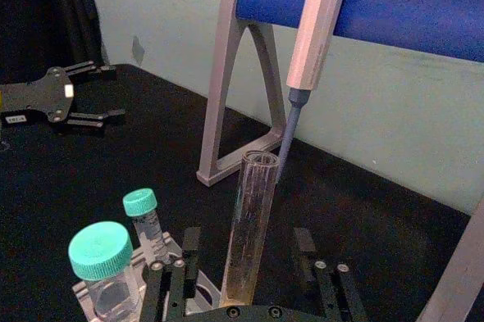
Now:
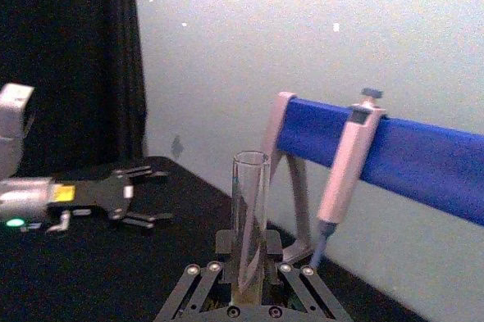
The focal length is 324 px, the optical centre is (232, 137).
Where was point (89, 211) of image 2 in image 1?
[24, 117]
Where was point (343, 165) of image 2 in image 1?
[313, 15]
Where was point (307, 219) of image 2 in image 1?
[281, 103]
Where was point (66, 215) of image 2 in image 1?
out of view
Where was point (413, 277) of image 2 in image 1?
[394, 148]
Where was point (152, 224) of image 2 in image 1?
[102, 123]
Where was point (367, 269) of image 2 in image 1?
[346, 148]
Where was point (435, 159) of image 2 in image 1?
out of view
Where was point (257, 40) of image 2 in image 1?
out of view
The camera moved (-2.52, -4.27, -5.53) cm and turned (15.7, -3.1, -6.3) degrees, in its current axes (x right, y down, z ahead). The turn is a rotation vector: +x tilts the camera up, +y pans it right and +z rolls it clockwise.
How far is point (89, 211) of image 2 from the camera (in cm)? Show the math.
Same point in image 1: (24, 117)
Lens distortion: small
With the camera's turn undone = (24, 117) rotated by (-15.7, 3.1, 6.3) degrees = (44, 184)
Shift in x = 44 - 89 = -45 px
Pixels from centre = 44 - 232 = -188 px
Depth = (focal length × move right - pixels from centre × move ahead) / shift = (324 × (-2.52) - (-188) × (-5.53)) / (-45) = (-816.48 - 1039.64) / (-45) = -1856.12 / (-45) = 41.2 cm
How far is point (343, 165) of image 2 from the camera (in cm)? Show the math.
Same point in image 1: (313, 15)
Lens distortion: small
With the camera's turn undone = (313, 15) rotated by (-15.7, 3.1, 6.3) degrees = (334, 118)
Shift in y = 118 - 165 = -47 px
Pixels from centre = 118 - 137 = -19 px
Depth = (focal length × move down - pixels from centre × move ahead) / shift = (324 × (-4.27) - (-19) × (-5.53)) / (-47) = (-1383.48 - 105.07) / (-47) = -1488.55 / (-47) = 31.7 cm
